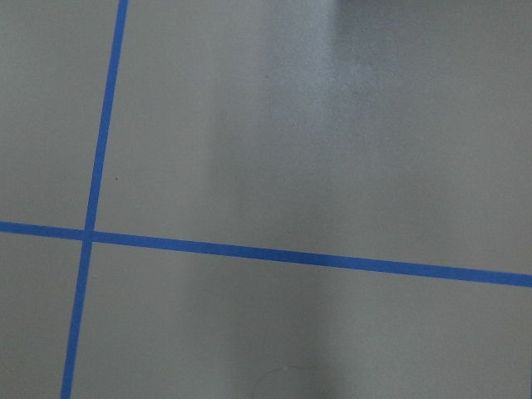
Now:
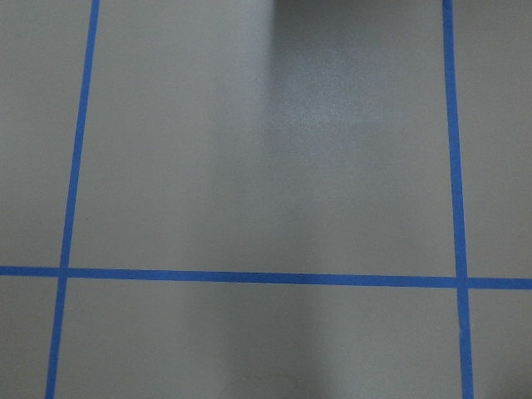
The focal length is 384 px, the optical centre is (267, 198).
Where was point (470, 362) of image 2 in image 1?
out of view
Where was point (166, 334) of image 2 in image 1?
[198, 311]
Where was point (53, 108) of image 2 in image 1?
[83, 53]
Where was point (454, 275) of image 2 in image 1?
[526, 272]
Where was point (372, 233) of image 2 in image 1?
[437, 218]
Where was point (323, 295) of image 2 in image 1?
[375, 283]
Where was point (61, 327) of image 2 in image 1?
[83, 294]
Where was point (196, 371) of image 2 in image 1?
[229, 353]
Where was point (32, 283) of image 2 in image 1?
[53, 245]
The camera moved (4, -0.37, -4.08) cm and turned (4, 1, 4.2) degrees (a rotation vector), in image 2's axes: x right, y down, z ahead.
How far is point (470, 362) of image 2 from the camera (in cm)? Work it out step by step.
In image 1: out of view, so can't triangulate
Depth by eye ≈ 34.4 cm
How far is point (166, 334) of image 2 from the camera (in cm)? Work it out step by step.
In image 1: (198, 311)
Lens distortion: small
Corrected for the turn = (198, 311) rotated by (-4, -1, -4.2) degrees = (199, 346)
Disparity in x = 199 − 166 = 33 px
Pixels from centre = 199 − 267 = -68 px
Depth = (focal length × move right − pixels from centre × move ahead) / disparity = (384 × 4 − (-68) × (-4.08)) / 33 = (1536 − 277.44) / 33 = 1258.56 / 33 = 38.1 cm
